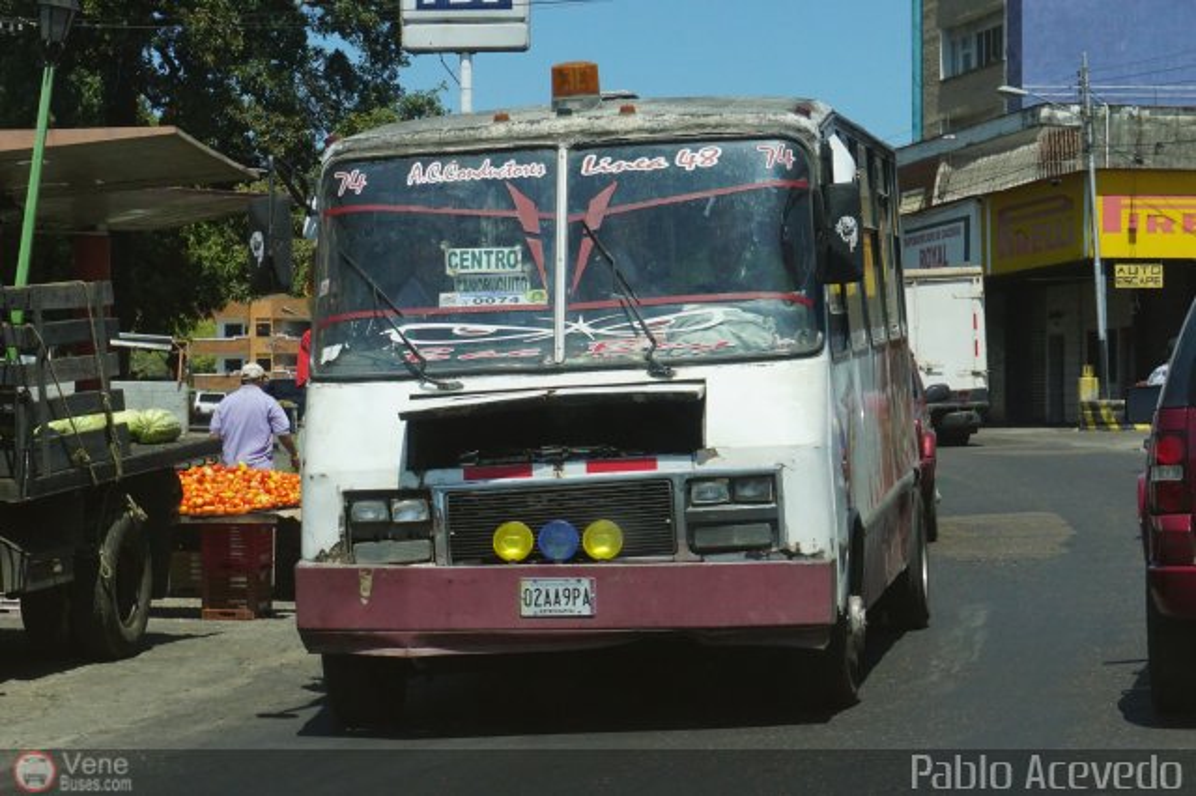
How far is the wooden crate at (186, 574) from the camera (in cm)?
1441.4
